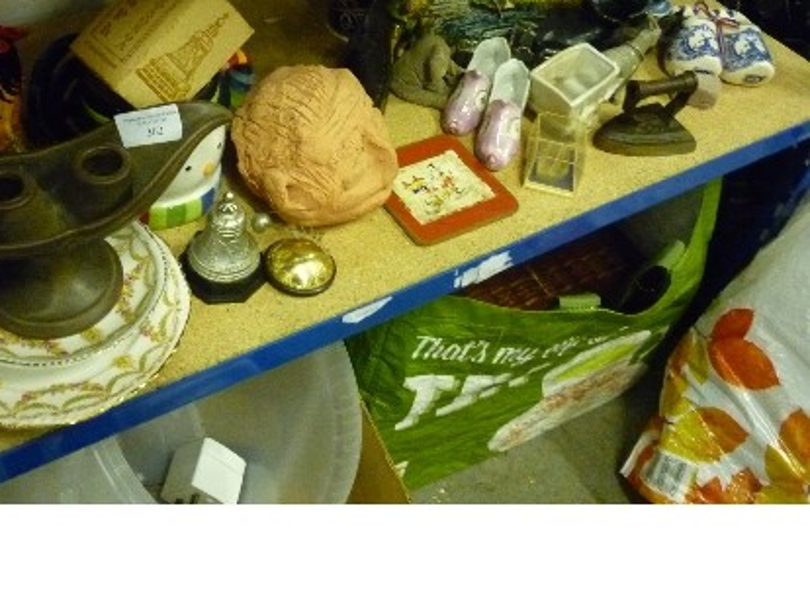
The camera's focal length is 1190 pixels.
The cardboard box with label at (163, 34) lies at roughly 1.004 metres from the camera.
The z-distance from the camera to the decorative ceramic plate at (34, 382) is 0.914 metres.
Measured point to point, the cardboard box with label at (163, 34) and the pair of pink ceramic shoes at (490, 102) are 0.364 metres apart.
Of the pair of pink ceramic shoes at (490, 102) and the terracotta sculpture, the one in front from the camera's view is the terracotta sculpture.
Of the point at (775, 421) and the point at (478, 470), the one with the larger depth is the point at (478, 470).
